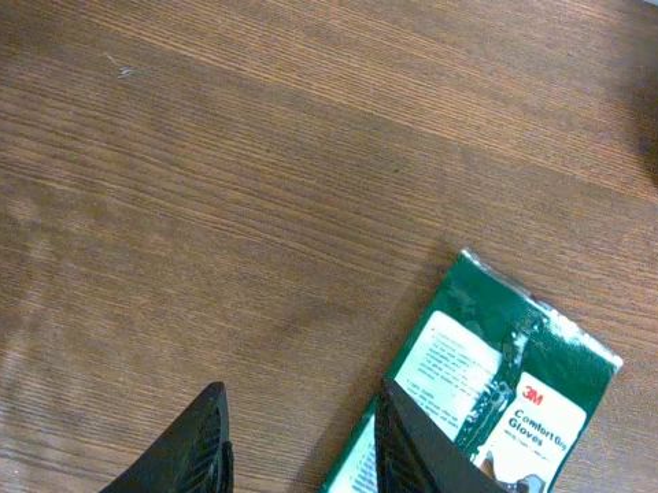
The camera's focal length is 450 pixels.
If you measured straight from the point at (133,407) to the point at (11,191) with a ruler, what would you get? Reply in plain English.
About 15.4 centimetres apart.
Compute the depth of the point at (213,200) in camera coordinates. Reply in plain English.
28.3 centimetres from the camera.
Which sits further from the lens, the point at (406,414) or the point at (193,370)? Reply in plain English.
The point at (193,370), by depth.
